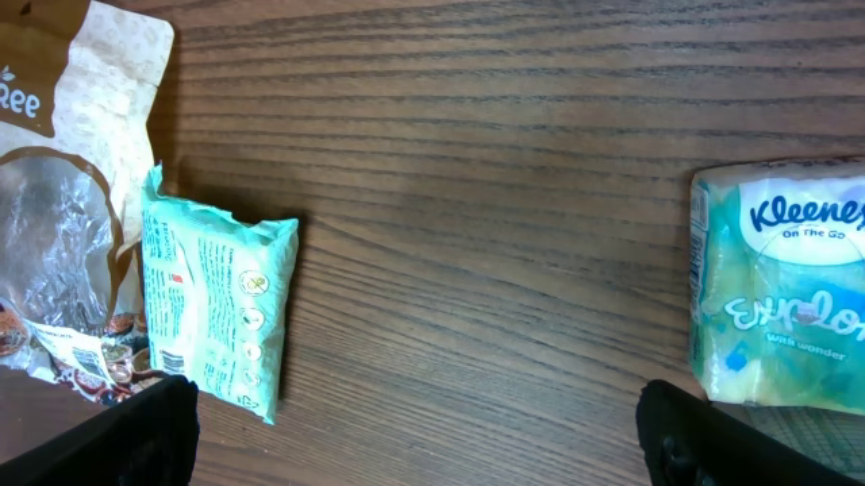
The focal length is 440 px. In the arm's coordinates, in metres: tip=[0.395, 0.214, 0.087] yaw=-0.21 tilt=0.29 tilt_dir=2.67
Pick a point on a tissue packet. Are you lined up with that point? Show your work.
Tissue packet: pixel (776, 209)
Where the gripper would land: (492, 251)
Gap right in the picture ≈ 0.082 m
Gap up in the picture ≈ 0.032 m
Picture right, in the arm's axes = (cos(yaw), sin(yaw)) = (cos(-0.21), sin(-0.21)) = (0.978, -0.208)
Picture up, in the arm's axes = (-sin(yaw), cos(yaw)) = (0.208, 0.978)
Move = gap right * picture right + gap up * picture up = 0.082 * (0.978, -0.208) + 0.032 * (0.208, 0.978) = (0.087, 0.014) m
New position = tip + move = (0.395, 0.214) + (0.087, 0.014) = (0.482, 0.228) m
Distance to move = sqrt(0.087^2 + 0.014^2) = 0.088 m
Lined up (within 0.02 m)? 0.088 >= 0.02, so no
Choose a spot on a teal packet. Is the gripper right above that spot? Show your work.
Teal packet: pixel (218, 261)
Where the gripper would land: (492, 251)
Gap right in the picture ≈ -0.112 m
Gap up in the picture ≈ -0.007 m
Picture right, in the arm's axes = (cos(yaw), sin(yaw)) = (cos(-0.21), sin(-0.21)) = (0.978, -0.208)
Picture up, in the arm's axes = (-sin(yaw), cos(yaw)) = (0.208, 0.978)
Move = gap right * picture right + gap up * picture up = -0.112 * (0.978, -0.208) + (-0.007) * (0.208, 0.978) = (-0.111, 0.016) m
New position = tip + move = (0.395, 0.214) + (-0.111, 0.016) = (0.284, 0.230) m
Distance to move = sqrt((-0.111)^2 + 0.016^2) = 0.112 m
Lined up (within 0.02 m)? 0.112 >= 0.02, so no
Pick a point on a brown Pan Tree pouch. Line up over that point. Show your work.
Brown Pan Tree pouch: pixel (85, 49)
Where the gripper would land: (492, 251)
Gap right in the picture ≈ -0.178 m
Gap up in the picture ≈ 0.078 m
Picture right, in the arm's axes = (cos(yaw), sin(yaw)) = (cos(-0.21), sin(-0.21)) = (0.978, -0.208)
Picture up, in the arm's axes = (-sin(yaw), cos(yaw)) = (0.208, 0.978)
Move = gap right * picture right + gap up * picture up = -0.178 * (0.978, -0.208) + 0.078 * (0.208, 0.978) = (-0.158, 0.113) m
New position = tip + move = (0.395, 0.214) + (-0.158, 0.113) = (0.237, 0.327) m
Distance to move = sqrt((-0.158)^2 + 0.113^2) = 0.194 m
Already lined up (within 0.02 m)? 0.194 >= 0.02, so no
